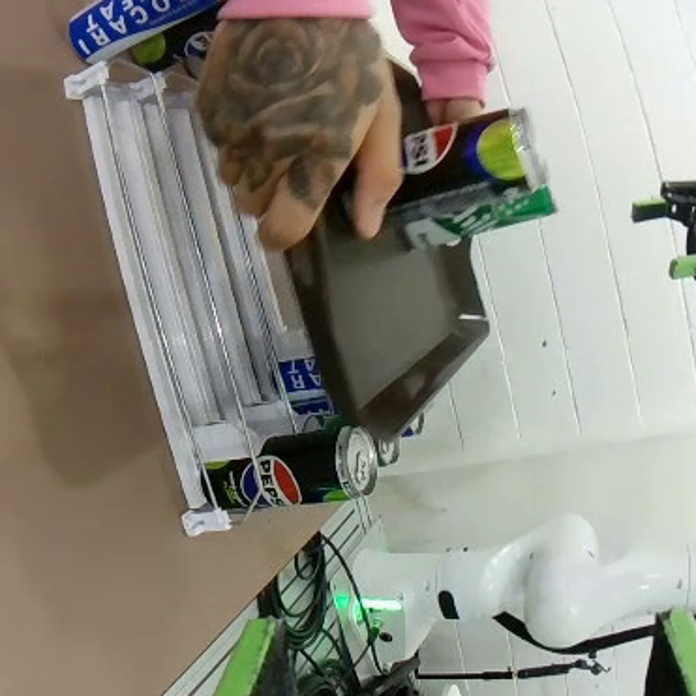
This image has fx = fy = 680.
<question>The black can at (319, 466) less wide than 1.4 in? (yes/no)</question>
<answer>No</answer>
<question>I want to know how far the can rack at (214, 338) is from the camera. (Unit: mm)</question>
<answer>589</answer>
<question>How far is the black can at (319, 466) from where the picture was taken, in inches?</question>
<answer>19.2</answer>
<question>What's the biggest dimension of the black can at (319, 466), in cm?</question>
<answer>13.3</answer>
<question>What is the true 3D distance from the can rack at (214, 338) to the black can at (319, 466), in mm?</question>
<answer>177</answer>
